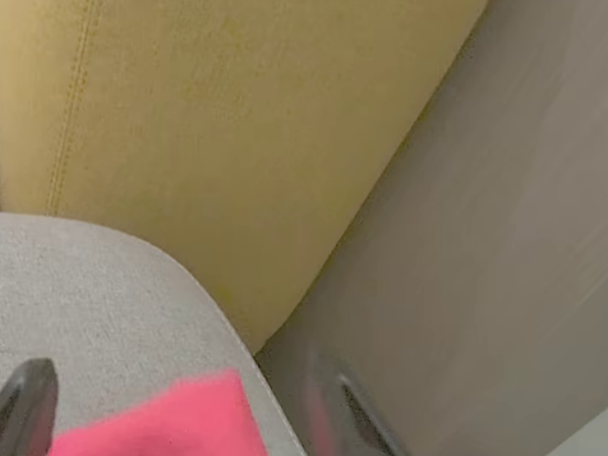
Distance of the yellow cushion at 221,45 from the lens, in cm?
40.2 centimetres

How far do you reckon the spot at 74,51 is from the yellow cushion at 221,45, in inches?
3.6 inches

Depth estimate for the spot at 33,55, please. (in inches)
16.0 inches

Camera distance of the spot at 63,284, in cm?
30.3 centimetres

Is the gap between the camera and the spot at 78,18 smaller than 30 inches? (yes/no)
yes

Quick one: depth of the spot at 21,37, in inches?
16.4 inches

